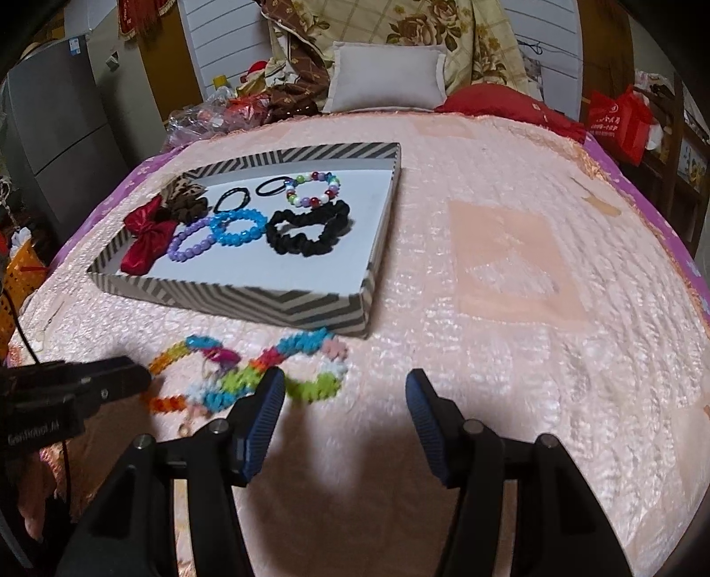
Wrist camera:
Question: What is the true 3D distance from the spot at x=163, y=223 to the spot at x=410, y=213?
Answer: The estimated distance from the spot at x=410, y=213 to the spot at x=163, y=223 is 26.4 cm.

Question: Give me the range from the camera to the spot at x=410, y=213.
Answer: The range from the camera to the spot at x=410, y=213 is 22.6 cm.

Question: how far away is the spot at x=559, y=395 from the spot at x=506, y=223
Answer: The straight-line distance between the spot at x=506, y=223 and the spot at x=559, y=395 is 15.9 cm.

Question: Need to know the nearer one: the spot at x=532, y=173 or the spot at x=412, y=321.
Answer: Between the spot at x=532, y=173 and the spot at x=412, y=321, the one that comes first in depth is the spot at x=412, y=321.

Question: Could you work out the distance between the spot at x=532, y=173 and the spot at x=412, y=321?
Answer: The real-world distance between the spot at x=532, y=173 and the spot at x=412, y=321 is approximately 30.8 cm.

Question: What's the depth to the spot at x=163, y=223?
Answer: The z-distance from the camera to the spot at x=163, y=223 is 25.0 cm.

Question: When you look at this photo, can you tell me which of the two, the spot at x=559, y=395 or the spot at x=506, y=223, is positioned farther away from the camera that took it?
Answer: In terms of distance to the camera, between the spot at x=559, y=395 and the spot at x=506, y=223 the larger belongs to the spot at x=506, y=223.

